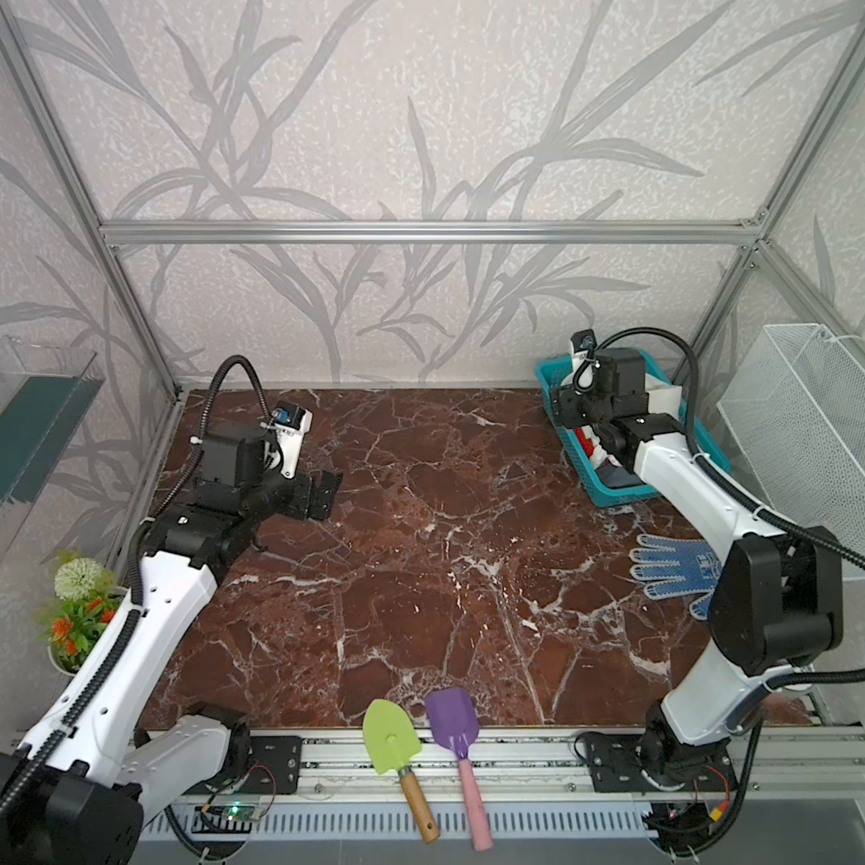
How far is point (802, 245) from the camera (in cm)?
90.6
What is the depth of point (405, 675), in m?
0.832
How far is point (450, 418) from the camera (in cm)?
118.5
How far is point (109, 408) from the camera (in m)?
1.044
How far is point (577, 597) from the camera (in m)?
0.923
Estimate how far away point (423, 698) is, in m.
0.811
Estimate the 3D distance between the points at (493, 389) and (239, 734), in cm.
86.2
